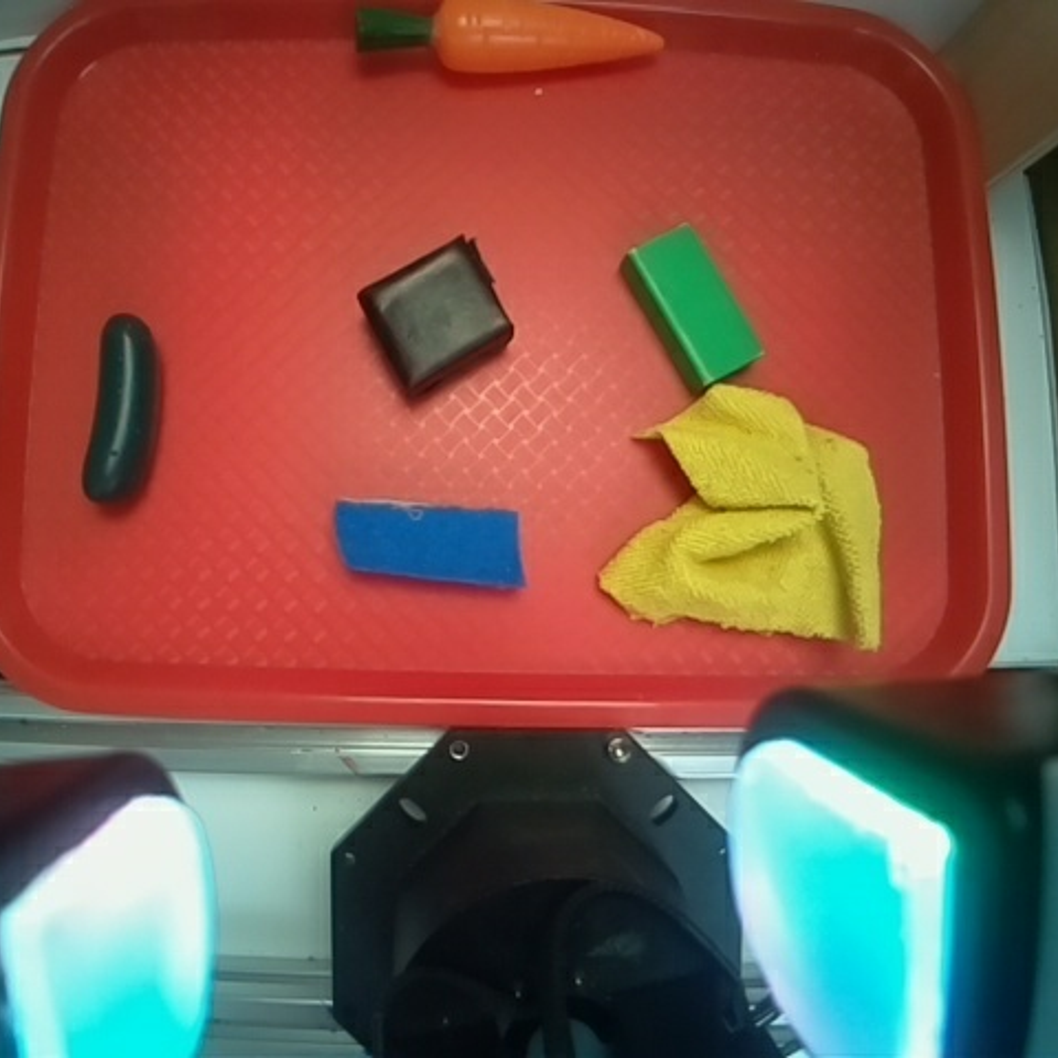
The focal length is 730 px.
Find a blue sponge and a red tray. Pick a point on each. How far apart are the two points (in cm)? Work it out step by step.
Blue sponge: pixel (428, 545), depth ≈ 28.1 cm
Red tray: pixel (252, 640), depth ≈ 28.7 cm
Offset across the image ≈ 8.0 cm
Depth offset = 28.7 − 28.1 = 0.6 cm
Straight-line distance = √(offset across the image² + depth offset²) = √(8.0² + 0.6²) = 8.0 cm
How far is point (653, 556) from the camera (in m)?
0.28
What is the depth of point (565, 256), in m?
0.30
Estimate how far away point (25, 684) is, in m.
0.28
